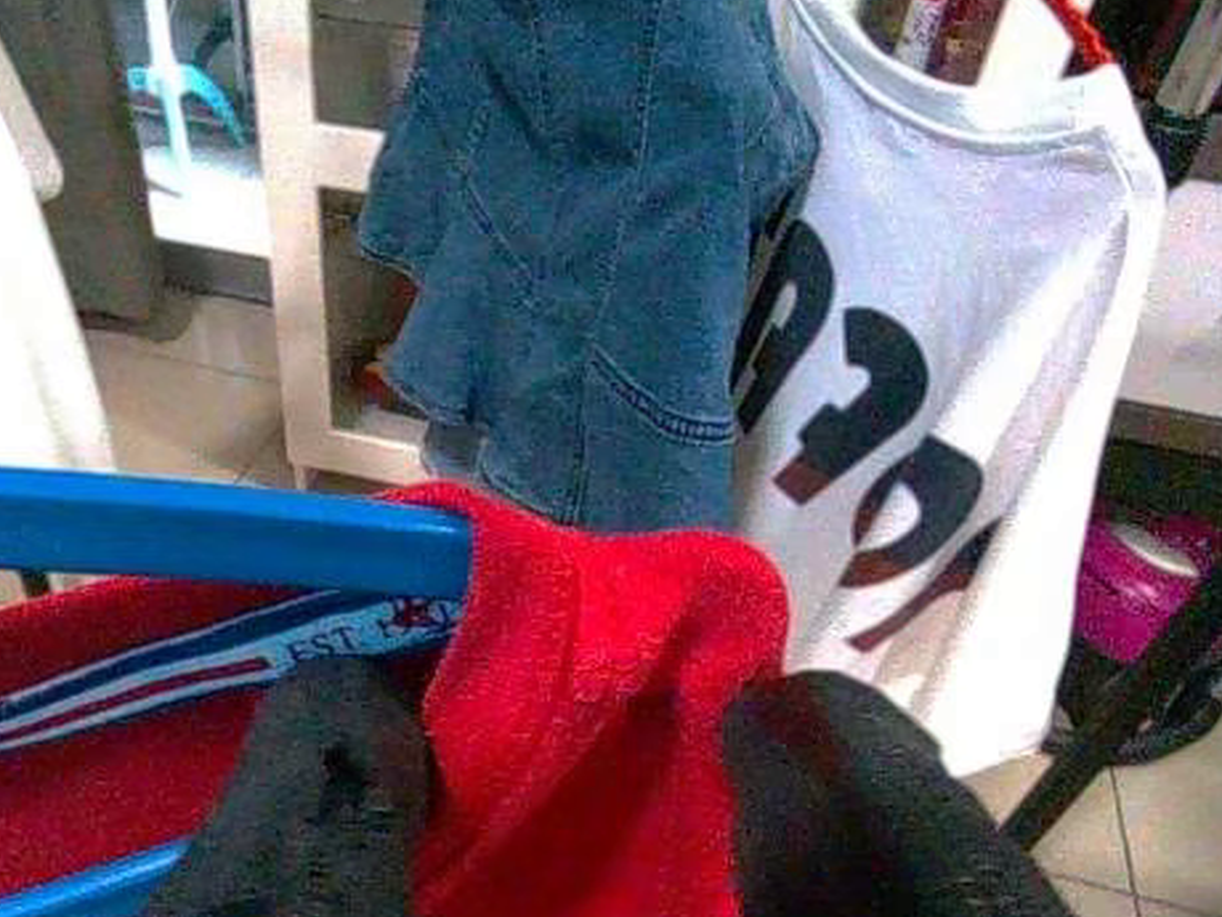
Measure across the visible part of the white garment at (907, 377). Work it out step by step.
Actual size ≈ 15.8 cm
Endpoints: (772, 368), (1113, 391)
Size in the image = sqrt((1113 - 772)^2 + (391 - 368)^2) = 342 px
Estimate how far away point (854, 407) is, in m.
0.51
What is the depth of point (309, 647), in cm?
11.1
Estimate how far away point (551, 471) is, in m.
0.54
